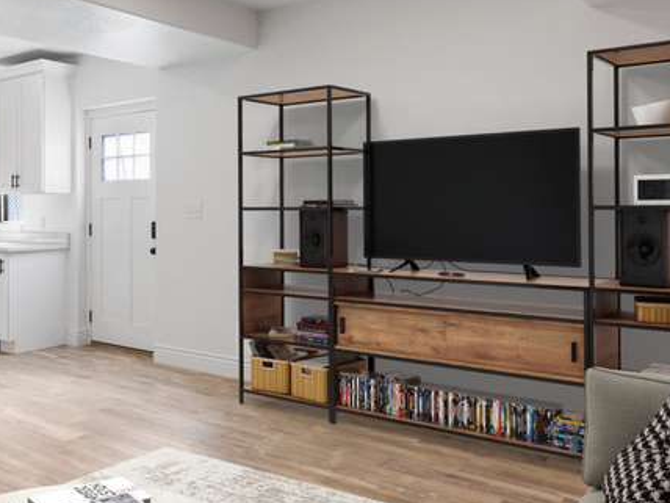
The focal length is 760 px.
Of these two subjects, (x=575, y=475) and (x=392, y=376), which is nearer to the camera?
(x=575, y=475)

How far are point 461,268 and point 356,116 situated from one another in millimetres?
1126

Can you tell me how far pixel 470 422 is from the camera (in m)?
3.95

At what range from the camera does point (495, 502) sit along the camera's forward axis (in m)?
3.21

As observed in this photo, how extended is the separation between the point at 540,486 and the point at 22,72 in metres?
5.25

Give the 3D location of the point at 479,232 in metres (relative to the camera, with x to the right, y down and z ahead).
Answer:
(0.71, -0.10, 4.03)

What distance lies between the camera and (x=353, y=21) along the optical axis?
4.64m

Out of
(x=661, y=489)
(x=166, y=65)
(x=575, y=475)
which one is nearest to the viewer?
(x=661, y=489)

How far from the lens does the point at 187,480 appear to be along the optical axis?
10.8 feet

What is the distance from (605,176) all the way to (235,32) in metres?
2.37

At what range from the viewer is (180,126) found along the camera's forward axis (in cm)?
545

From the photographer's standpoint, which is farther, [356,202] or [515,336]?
[356,202]

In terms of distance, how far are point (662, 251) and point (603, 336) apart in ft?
1.54

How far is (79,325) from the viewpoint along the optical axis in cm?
645

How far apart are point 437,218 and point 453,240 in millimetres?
144

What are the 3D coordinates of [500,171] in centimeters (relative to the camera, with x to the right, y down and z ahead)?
(80, -41, 396)

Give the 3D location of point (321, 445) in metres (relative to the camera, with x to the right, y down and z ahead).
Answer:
(-0.09, 0.96, 3.86)

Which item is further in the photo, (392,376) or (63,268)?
(63,268)

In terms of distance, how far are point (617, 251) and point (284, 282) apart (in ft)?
6.78

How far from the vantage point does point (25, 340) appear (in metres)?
6.05

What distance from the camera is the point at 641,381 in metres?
2.15

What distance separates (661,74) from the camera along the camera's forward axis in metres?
3.82

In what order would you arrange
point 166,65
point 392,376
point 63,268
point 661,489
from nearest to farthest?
point 661,489, point 392,376, point 166,65, point 63,268
